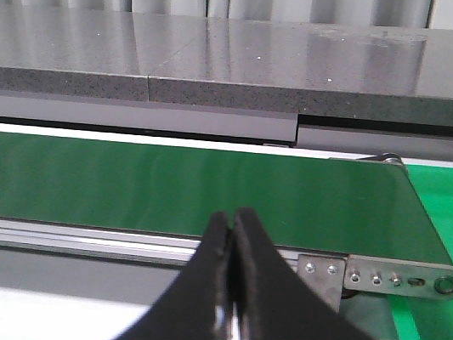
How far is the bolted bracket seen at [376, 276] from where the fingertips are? around 22.3 centimeters
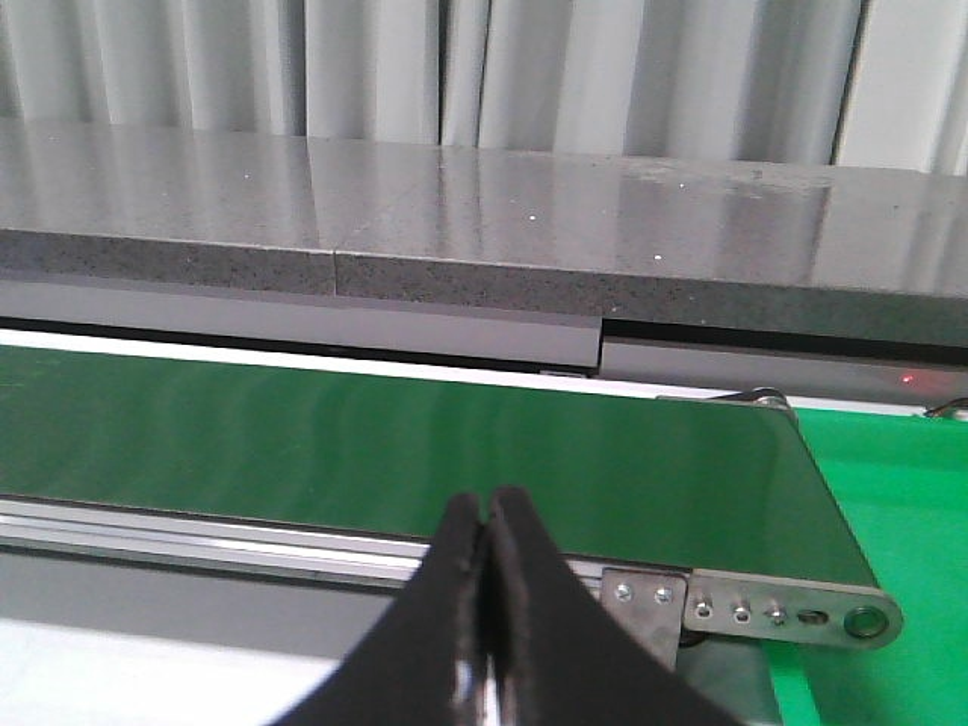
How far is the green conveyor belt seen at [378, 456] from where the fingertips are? around 26.5 centimeters
